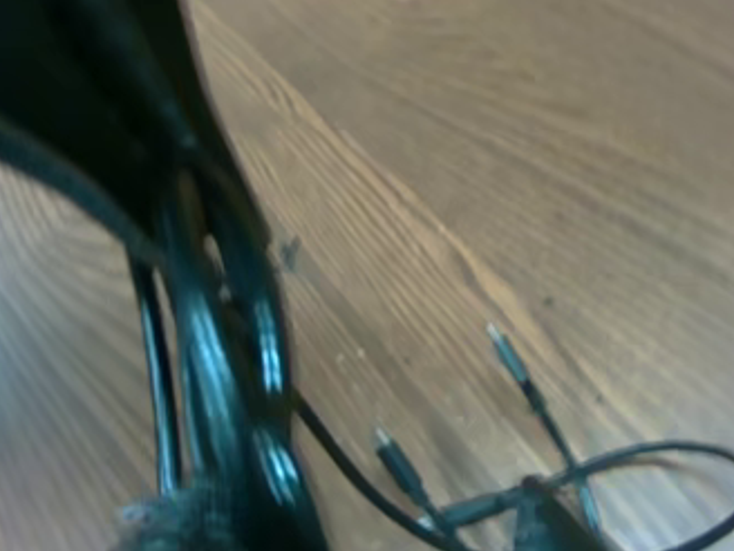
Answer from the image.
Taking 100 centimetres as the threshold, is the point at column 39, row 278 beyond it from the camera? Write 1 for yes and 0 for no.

0

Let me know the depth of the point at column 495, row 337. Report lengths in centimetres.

37.3 centimetres

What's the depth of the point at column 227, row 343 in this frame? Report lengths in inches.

3.9 inches

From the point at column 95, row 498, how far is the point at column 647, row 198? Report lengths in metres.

0.334 metres

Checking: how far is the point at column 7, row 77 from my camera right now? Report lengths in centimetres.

10.2 centimetres

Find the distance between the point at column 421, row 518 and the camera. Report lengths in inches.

13.0 inches

